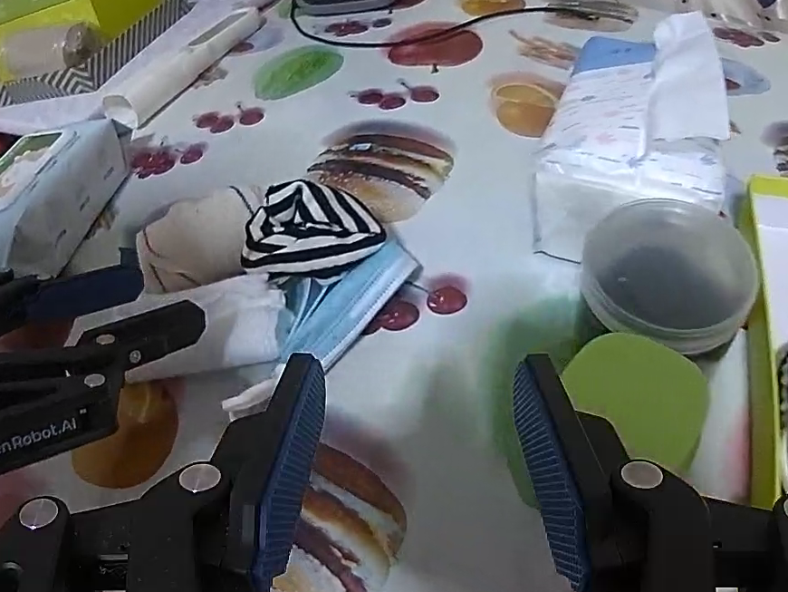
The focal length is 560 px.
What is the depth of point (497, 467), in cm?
20.4
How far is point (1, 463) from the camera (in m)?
0.121
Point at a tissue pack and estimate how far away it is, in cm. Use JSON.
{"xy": [27, 216], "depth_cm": 28.7}
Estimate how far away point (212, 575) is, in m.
0.064
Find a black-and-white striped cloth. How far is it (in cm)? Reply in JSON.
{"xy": [309, 228], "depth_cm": 25.7}
